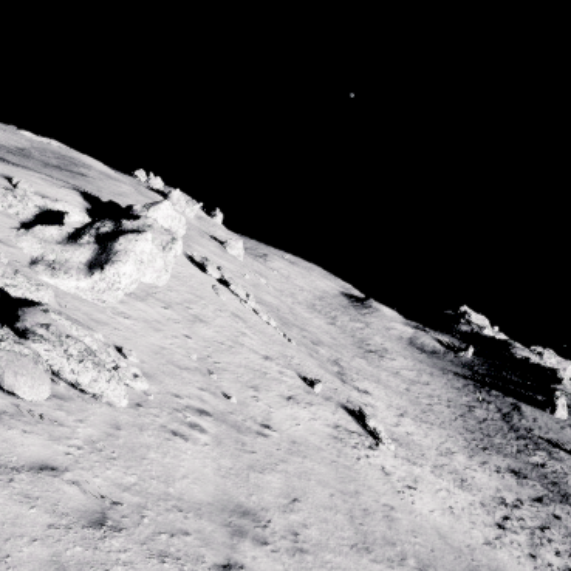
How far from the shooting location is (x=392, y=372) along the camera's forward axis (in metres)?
59.9

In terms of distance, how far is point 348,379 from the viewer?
36.4m

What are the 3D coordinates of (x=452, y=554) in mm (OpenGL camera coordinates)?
(5096, -7954, -15501)

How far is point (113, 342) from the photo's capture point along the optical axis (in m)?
13.9

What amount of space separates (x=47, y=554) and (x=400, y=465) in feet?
57.1

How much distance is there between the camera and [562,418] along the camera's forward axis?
6872 cm

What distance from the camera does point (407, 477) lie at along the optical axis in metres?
20.5

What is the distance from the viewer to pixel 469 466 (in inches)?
1227

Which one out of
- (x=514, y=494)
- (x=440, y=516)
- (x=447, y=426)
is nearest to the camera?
(x=440, y=516)

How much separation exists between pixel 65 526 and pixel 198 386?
8.62 metres

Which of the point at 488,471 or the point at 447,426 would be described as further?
the point at 447,426

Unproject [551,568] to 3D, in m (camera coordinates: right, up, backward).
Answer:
(10.45, -10.90, -19.81)

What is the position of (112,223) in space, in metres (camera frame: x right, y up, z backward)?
(-5.58, 2.11, -16.77)

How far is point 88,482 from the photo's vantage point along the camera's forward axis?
8091 mm

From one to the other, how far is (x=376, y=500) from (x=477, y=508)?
31.1 ft

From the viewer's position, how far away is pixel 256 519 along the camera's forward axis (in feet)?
34.2

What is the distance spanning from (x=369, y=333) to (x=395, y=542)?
2603 inches

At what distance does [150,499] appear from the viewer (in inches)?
343

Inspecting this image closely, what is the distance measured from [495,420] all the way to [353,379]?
28.4 m

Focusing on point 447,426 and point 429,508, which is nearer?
point 429,508

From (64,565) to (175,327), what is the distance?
485 inches

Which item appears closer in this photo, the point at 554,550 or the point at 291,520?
the point at 291,520

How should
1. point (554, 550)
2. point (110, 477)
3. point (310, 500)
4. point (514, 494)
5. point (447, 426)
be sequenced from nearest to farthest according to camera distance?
point (110, 477) < point (310, 500) < point (554, 550) < point (514, 494) < point (447, 426)
